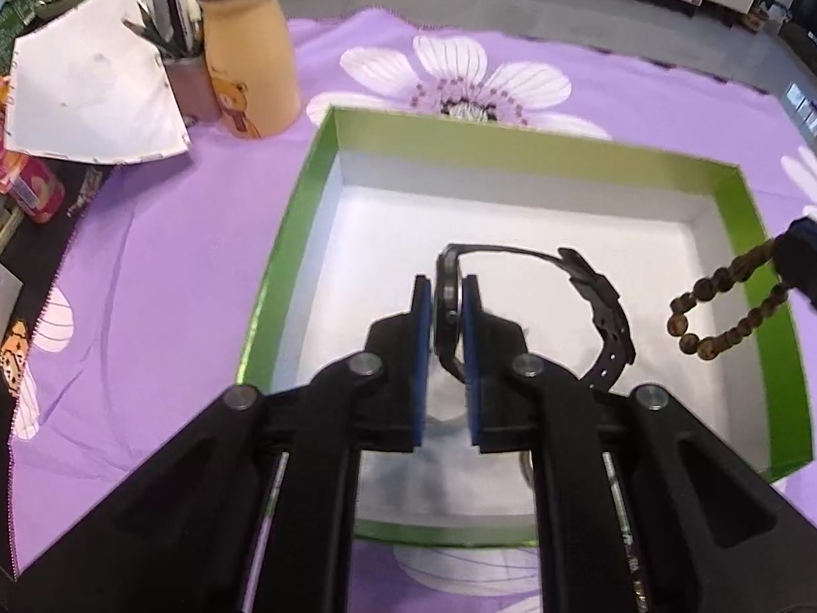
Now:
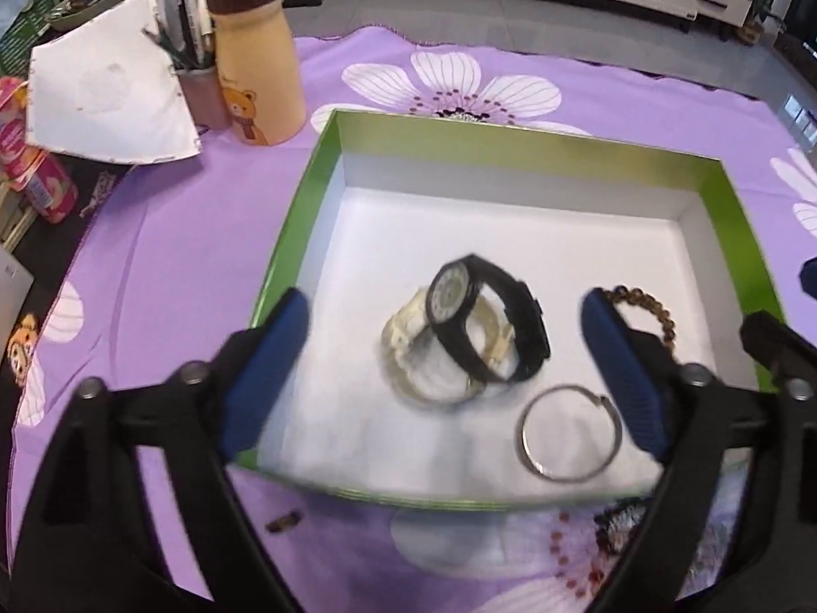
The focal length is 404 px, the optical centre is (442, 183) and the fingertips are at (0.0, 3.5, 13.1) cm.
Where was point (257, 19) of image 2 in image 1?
[247, 5]
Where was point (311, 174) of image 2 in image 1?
[308, 174]
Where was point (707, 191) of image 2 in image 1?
[722, 196]
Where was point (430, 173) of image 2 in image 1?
[434, 173]
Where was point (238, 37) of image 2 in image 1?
[227, 24]
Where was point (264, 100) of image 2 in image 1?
[256, 92]
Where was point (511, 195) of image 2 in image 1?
[519, 196]
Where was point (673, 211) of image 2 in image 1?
[686, 215]
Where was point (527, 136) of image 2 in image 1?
[537, 138]
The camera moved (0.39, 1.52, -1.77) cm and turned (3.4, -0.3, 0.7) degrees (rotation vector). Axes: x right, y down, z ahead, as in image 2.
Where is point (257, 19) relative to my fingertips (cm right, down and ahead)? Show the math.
Match in image 1: (247, 5)
Lens distortion: too large to triangulate
Estimated depth: about 24.7 cm
Right of the camera: about -13.1 cm
Down from the camera: about -11.6 cm
Offset = (right, down, depth) - fingertips = (-13.1, -11.6, 24.7) - (0.0, 3.5, 13.1) = (-13.1, -15.1, 11.6) cm
Between the fingers? no
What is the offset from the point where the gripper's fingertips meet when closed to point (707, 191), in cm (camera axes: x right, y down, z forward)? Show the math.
Match in image 1: (722, 196)
Lens distortion: noticeable, but triangulation still works here
With the camera's turn undone = (722, 196) rotated by (-3.4, 0.3, -0.7) degrees = (726, 217)
Parallax in y = 217 - 191 = 26 px
Pixels from centre = 217 - 183 = 34 px
Depth = (focal length * move down - pixels from centre * move ahead) / parallax = (404 * 1.52 - 34 * (-1.77)) / 26 = (614.08 - (-60.18)) / 26 = 674.26 / 26 = 25.9 cm
Right of the camera: about 20.1 cm
Down from the camera: about 0.6 cm
Offset = (right, down, depth) - fingertips = (20.1, 0.6, 25.9) - (0.0, 3.5, 13.1) = (20.1, -2.9, 12.8) cm
Between the fingers? no
